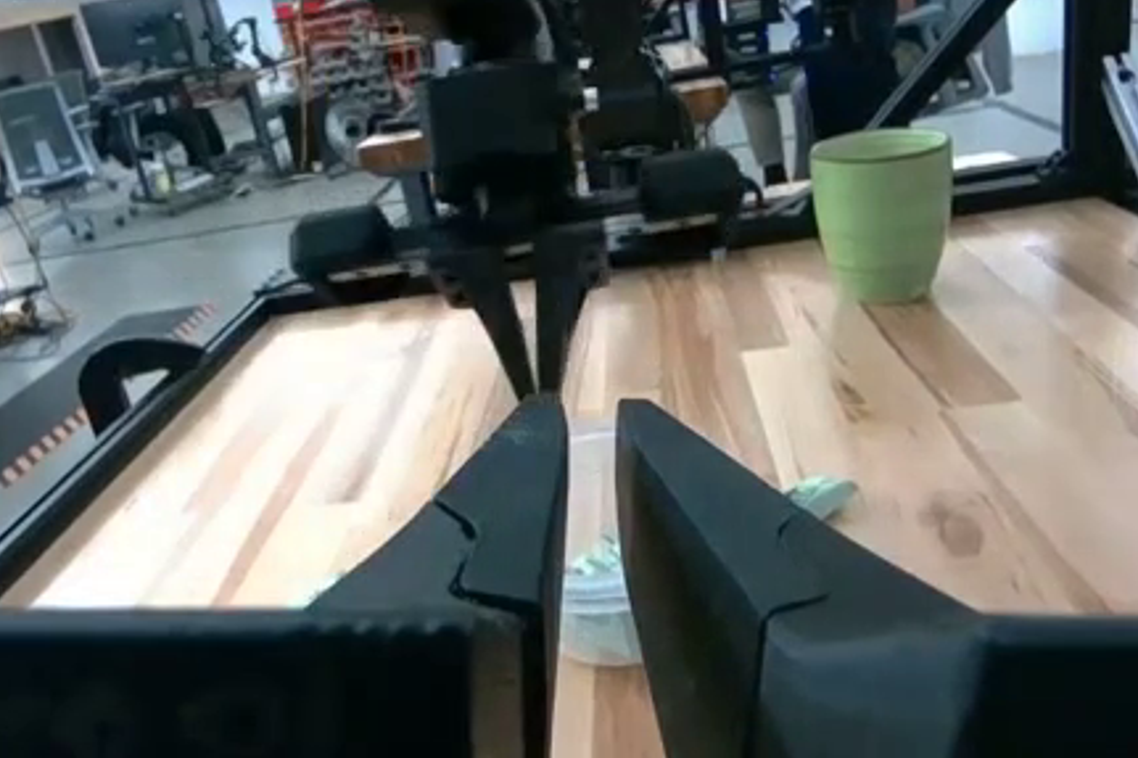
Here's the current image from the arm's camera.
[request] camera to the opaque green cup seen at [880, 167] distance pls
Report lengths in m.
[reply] 0.544 m.
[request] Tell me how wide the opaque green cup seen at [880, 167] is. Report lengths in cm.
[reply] 8.3 cm.
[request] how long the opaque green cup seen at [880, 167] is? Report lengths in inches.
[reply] 4.7 in.
